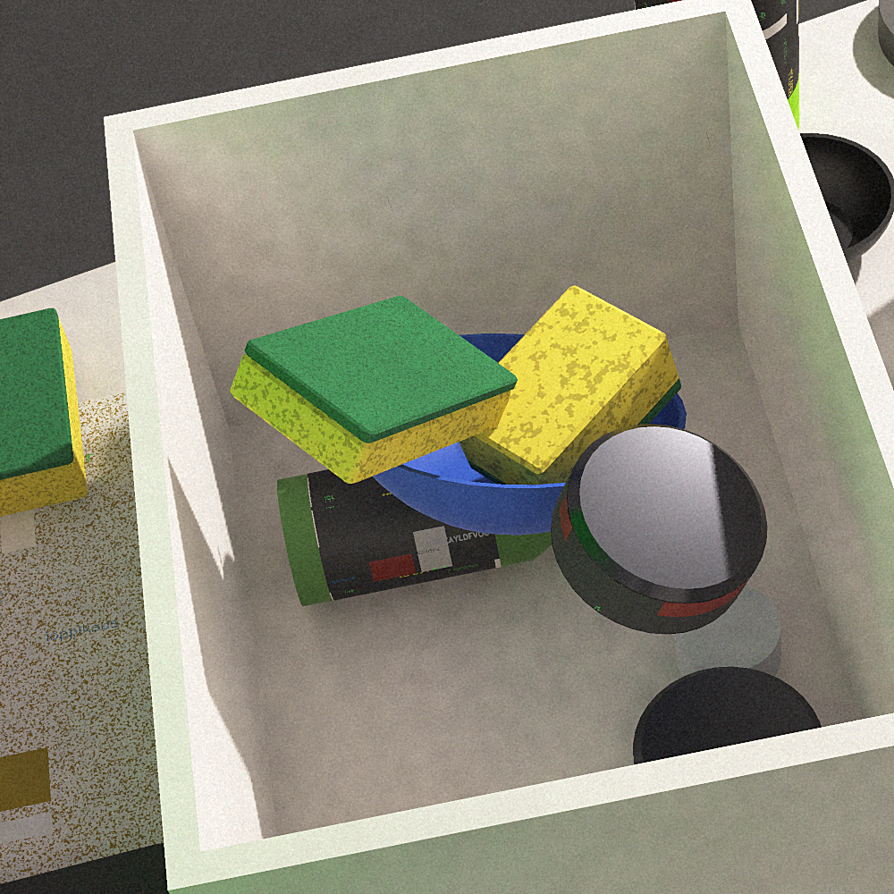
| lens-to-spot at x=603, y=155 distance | 1094 millimetres |
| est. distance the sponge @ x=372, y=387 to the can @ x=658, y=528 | 129 millimetres |
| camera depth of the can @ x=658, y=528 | 920 millimetres |
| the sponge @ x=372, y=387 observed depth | 924 millimetres |
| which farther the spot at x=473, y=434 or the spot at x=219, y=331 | the spot at x=219, y=331 |
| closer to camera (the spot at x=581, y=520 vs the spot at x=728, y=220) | the spot at x=581, y=520 |
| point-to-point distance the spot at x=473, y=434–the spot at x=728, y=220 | 239 millimetres |
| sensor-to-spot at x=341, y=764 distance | 1069 millimetres |
